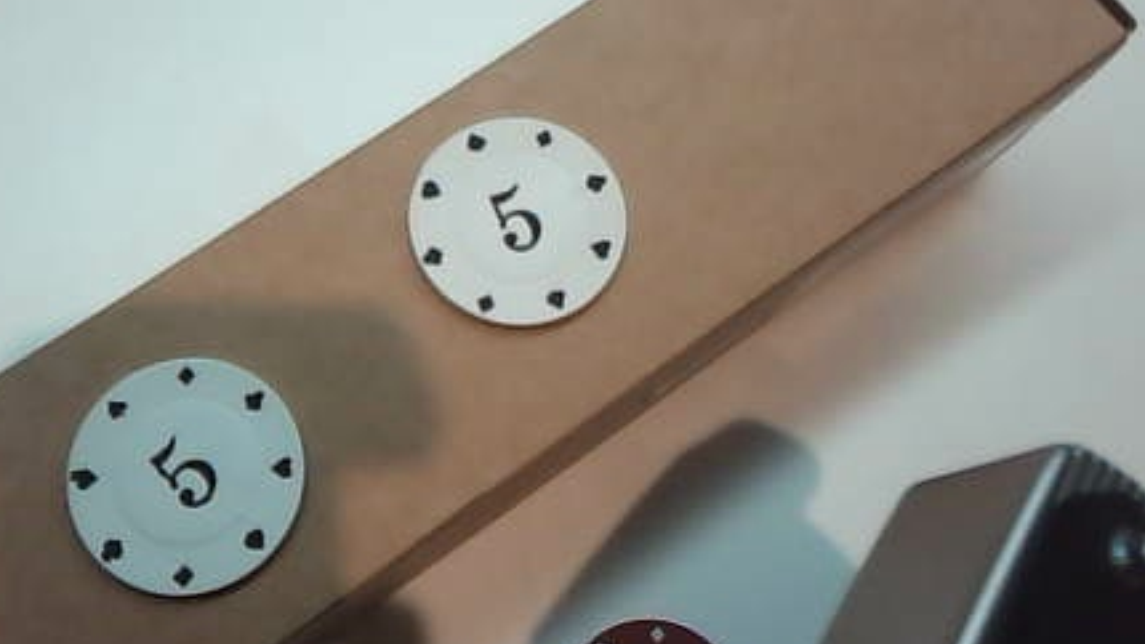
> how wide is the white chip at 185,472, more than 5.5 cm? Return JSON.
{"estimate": false}
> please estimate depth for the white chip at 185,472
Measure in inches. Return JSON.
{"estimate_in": 7.8}
